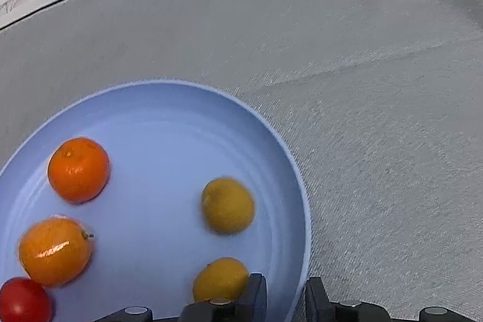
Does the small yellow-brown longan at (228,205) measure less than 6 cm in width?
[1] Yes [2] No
1
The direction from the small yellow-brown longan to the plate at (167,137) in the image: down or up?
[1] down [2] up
2
